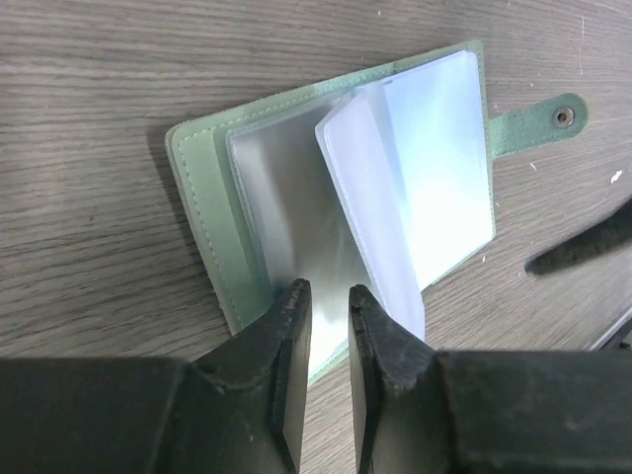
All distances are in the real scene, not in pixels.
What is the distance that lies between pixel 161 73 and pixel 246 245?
5.6 centimetres

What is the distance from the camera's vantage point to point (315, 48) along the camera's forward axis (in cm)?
15.4

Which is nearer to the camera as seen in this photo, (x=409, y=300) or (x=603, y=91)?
(x=409, y=300)

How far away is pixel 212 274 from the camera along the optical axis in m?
0.132

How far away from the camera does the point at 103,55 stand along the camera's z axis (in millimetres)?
113

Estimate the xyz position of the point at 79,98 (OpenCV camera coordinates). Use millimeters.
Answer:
(-60, -35, 111)

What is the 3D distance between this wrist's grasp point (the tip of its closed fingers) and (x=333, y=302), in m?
0.017

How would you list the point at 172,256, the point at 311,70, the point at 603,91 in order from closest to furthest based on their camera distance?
the point at 172,256
the point at 311,70
the point at 603,91

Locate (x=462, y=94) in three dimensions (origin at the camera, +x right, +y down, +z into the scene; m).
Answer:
(0.071, -0.069, 0.202)

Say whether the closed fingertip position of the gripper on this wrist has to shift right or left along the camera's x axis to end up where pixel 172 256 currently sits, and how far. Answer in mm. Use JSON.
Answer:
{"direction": "left", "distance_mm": 48}

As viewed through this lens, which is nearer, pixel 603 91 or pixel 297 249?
pixel 297 249

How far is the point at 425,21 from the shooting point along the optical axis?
0.188 meters

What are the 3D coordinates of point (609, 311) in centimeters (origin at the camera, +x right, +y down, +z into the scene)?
(29.3, 7.5, 40.9)

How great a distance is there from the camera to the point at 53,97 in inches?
4.23

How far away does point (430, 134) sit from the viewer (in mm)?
189

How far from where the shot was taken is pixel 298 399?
0.111 metres

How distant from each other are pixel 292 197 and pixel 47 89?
73mm

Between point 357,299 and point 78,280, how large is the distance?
76 millimetres

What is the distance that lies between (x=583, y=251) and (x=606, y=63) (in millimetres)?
301

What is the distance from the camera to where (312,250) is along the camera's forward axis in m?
0.153

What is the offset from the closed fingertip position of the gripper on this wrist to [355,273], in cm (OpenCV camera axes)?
(1.2, -0.5, 1.8)

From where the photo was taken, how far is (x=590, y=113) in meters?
0.322

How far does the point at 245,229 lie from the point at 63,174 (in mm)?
51

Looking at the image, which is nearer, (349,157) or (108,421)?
(108,421)

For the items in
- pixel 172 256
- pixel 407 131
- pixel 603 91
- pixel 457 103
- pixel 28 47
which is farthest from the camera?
pixel 603 91

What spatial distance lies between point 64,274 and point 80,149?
0.107 feet

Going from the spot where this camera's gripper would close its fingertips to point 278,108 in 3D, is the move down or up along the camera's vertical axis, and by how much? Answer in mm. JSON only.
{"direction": "up", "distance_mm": 61}
